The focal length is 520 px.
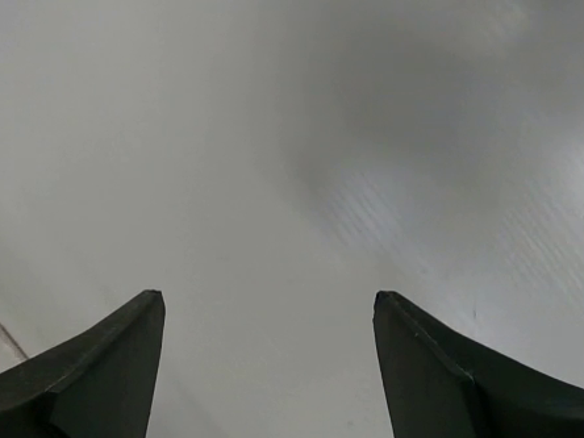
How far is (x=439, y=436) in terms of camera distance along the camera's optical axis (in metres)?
0.092

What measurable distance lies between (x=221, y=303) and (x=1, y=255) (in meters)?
0.198

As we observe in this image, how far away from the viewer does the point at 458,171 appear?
226 millimetres

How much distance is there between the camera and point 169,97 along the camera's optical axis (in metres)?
0.275

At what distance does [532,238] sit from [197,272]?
183 millimetres

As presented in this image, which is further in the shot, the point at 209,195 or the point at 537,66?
the point at 209,195

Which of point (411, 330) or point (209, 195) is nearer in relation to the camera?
point (411, 330)

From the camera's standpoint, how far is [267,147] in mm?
261

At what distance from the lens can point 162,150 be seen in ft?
0.948

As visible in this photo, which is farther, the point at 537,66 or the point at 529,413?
the point at 537,66

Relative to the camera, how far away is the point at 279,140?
257 millimetres

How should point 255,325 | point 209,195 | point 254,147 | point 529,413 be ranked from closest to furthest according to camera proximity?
point 529,413
point 254,147
point 209,195
point 255,325

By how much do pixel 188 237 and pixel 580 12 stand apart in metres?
0.218

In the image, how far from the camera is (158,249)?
317 mm

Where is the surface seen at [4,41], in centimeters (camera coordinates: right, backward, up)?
(-17.5, -31.0, 10.8)

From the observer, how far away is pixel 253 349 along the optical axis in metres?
0.315

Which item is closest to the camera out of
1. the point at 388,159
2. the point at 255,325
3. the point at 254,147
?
the point at 388,159

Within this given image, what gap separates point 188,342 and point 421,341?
0.848 feet

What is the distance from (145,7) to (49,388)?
0.230m

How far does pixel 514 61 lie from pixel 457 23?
2.7cm

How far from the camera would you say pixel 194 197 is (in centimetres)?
29.2

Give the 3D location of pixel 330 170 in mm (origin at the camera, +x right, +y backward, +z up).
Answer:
(19, -251, 23)

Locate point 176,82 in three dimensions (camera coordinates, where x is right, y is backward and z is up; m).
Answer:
(-0.060, -0.269, 0.071)
